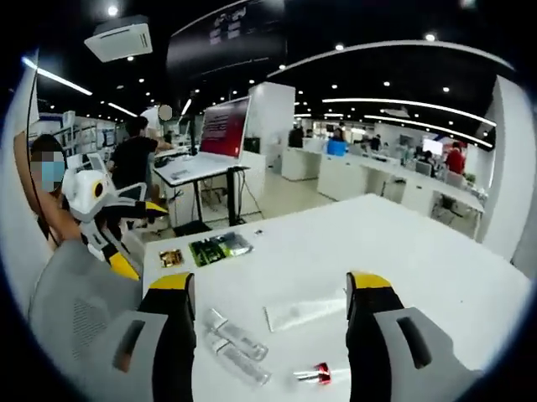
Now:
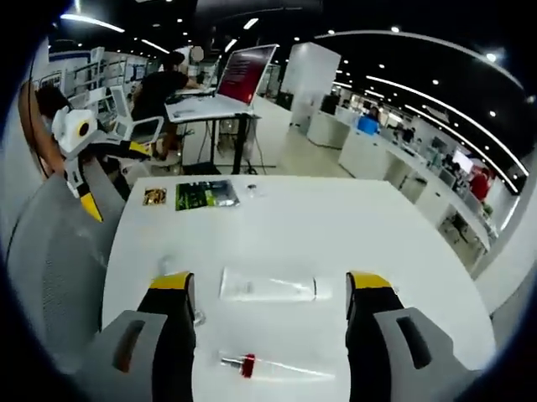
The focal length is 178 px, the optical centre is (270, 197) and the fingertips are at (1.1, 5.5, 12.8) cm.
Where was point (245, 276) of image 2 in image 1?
[284, 306]
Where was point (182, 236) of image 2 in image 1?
[215, 288]
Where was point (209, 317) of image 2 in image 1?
[269, 349]
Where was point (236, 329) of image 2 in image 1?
[296, 350]
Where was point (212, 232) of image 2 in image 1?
[241, 278]
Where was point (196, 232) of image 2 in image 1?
[226, 282]
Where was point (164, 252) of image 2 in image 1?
[205, 306]
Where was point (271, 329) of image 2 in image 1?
[324, 340]
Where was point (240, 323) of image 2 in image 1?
[298, 344]
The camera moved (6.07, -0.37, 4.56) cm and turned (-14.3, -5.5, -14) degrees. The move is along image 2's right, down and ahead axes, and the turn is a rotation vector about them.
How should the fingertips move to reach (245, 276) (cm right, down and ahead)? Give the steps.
Same point in image 1: (284, 306)
Lens distortion: large, but it has little effect on this depth
Without the rotation = (284, 306) rotated by (14.3, 5.5, 14) degrees = (280, 255)
Parallax in x = 280 - 245 = 35 px
Pixels from centre = 280 - 270 = 10 px
Depth = (focal length · move right - pixels from centre · move ahead) / parallax = (178 · 6.07 - 10 · 4.56) / 35 = (1080.46 - 45.6) / 35 = 1034.86 / 35 = 29.6 cm
Right of the camera ≈ -4.4 cm
Down from the camera ≈ 14.3 cm
Offset = (right, down, depth) - fingertips = (-4.4, 14.3, 29.6) - (1.1, 5.5, 12.8) = (-5.5, 8.8, 16.8) cm
Would closing now pinch that exact spot? no
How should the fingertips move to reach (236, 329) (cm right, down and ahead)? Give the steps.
Same point in image 1: (296, 350)
Lens distortion: too large to triangulate
Estimated depth ≈ 20.8 cm
Right of the camera ≈ -5.1 cm
Down from the camera ≈ 19.8 cm
Offset = (right, down, depth) - fingertips = (-5.1, 19.8, 20.8) - (1.1, 5.5, 12.8) = (-6.2, 14.3, 8.0) cm
Would closing now pinch that exact spot? no
